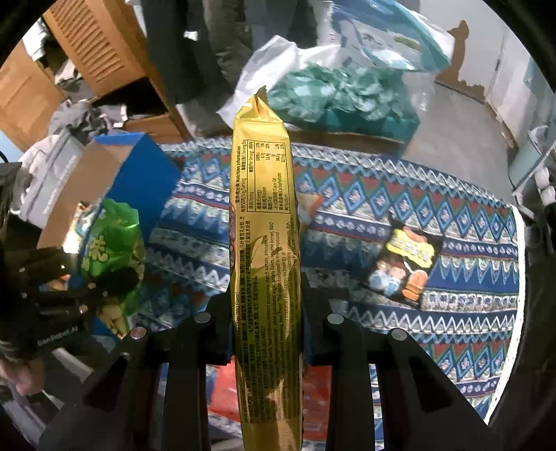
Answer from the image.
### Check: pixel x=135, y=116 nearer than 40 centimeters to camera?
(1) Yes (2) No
2

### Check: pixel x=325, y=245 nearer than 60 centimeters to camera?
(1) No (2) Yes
2

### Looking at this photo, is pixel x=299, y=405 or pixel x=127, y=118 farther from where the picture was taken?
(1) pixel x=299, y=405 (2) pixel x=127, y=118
2

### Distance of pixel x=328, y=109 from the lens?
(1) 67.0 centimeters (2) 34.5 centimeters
2

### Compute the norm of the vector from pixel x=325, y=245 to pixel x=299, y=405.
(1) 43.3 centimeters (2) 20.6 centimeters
2

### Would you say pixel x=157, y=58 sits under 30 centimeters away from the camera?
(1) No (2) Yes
1

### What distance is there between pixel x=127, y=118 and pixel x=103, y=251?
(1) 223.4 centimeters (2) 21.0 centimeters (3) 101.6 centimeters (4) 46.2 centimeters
3

